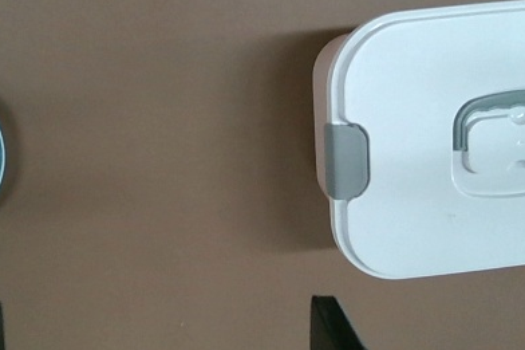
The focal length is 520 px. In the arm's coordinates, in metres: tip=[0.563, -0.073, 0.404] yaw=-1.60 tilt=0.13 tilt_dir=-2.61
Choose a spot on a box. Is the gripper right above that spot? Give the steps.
Box: at (484, 138)
Where the gripper would land: (157, 94)
Error right in the image ≈ 0.274 m
Error up in the image ≈ -0.019 m
Image right, in the arm's axes = (cos(yaw), sin(yaw)) = (cos(-1.60), sin(-1.60)) = (-0.029, -1.000)
Image up, in the arm's axes = (-sin(yaw), cos(yaw)) = (1.000, -0.029)
Move = error right · image right + error up · image up = 0.274 · (-0.029, -1.000) + (-0.019) · (1.000, -0.029) = (-0.027, -0.273) m
Target = tip + move = (0.563, -0.073) + (-0.027, -0.273) = (0.536, -0.346) m
Distance to move = √((-0.027)² + (-0.273)²) = 0.274 m
Lined up (within 0.02 m)? 0.274 ≥ 0.02, so no
